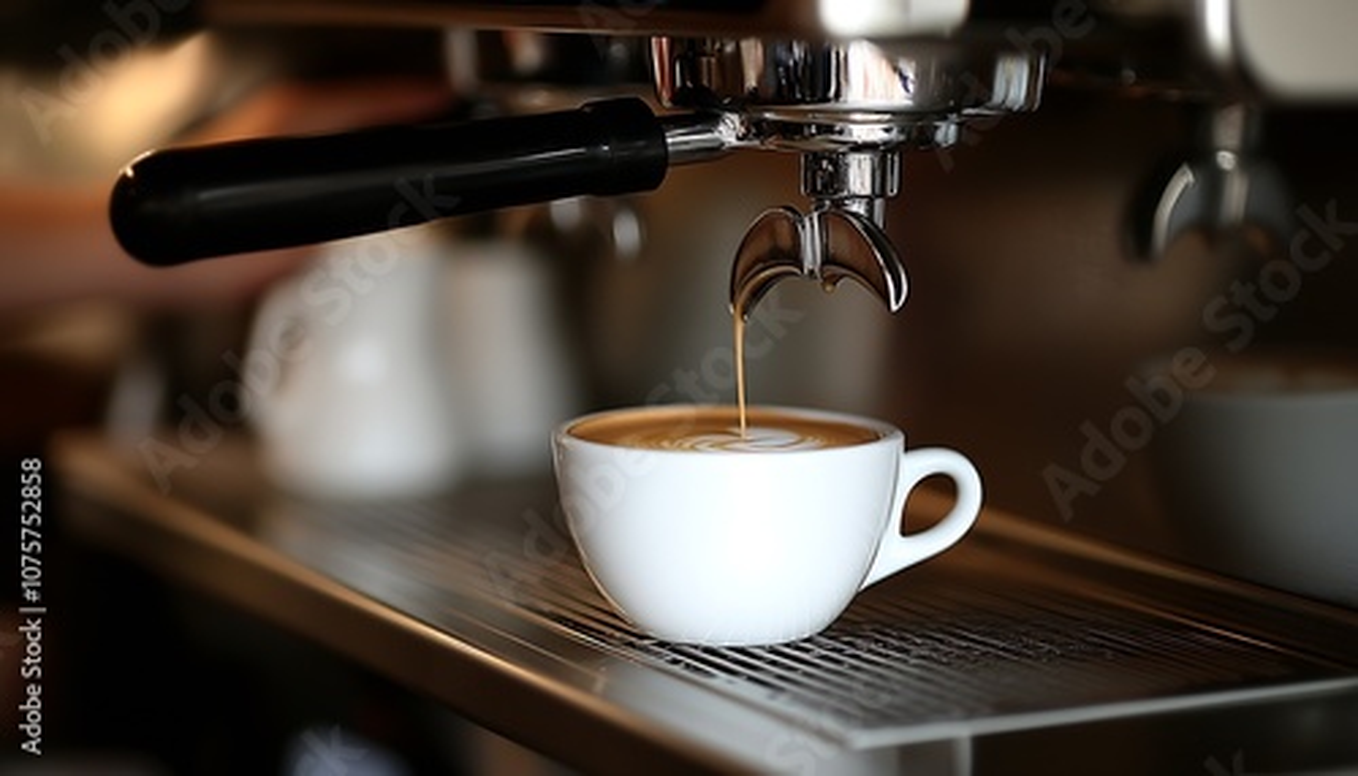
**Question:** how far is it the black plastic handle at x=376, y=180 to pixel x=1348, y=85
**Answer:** Just about 22.3 centimetres.

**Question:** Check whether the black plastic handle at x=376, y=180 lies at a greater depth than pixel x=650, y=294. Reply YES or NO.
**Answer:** NO

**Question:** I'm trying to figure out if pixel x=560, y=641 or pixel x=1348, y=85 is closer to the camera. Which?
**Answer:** That would be pixel x=1348, y=85.

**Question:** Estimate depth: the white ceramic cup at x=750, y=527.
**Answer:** 82.4 centimetres.

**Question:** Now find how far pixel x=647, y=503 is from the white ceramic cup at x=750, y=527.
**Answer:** Around 2.7 centimetres.

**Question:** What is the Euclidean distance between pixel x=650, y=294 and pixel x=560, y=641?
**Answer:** That's roughly 30.8 centimetres.

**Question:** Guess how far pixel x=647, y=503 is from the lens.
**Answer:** It's 83.0 centimetres away.

